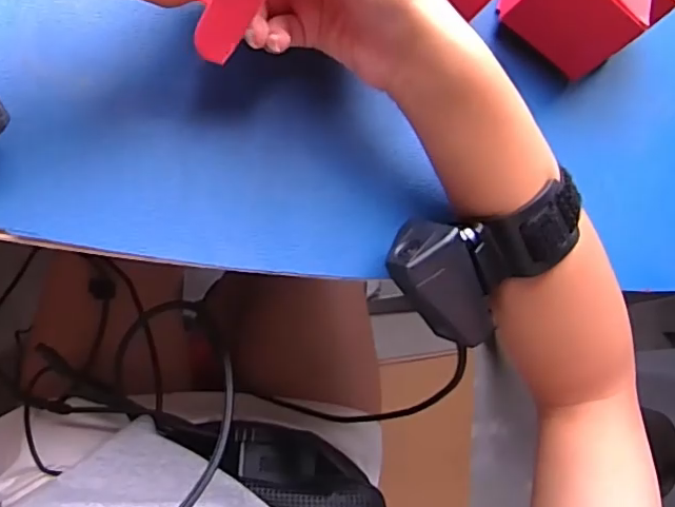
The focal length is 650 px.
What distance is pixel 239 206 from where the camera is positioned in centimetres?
31.3

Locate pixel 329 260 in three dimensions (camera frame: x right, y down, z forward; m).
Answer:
(-0.004, 0.003, 0.328)

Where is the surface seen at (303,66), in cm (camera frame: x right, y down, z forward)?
(-1.7, -9.7, 33.1)

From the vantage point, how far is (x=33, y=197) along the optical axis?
27.6cm

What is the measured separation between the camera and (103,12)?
0.297m

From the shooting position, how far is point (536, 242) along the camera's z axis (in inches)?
11.51

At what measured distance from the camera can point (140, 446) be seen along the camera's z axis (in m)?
0.465

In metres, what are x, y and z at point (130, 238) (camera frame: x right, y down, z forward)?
(-0.095, -0.006, 0.291)

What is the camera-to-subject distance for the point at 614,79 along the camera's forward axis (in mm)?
407

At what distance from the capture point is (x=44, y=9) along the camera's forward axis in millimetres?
287

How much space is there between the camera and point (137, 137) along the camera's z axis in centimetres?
29.7

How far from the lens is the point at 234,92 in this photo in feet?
1.042
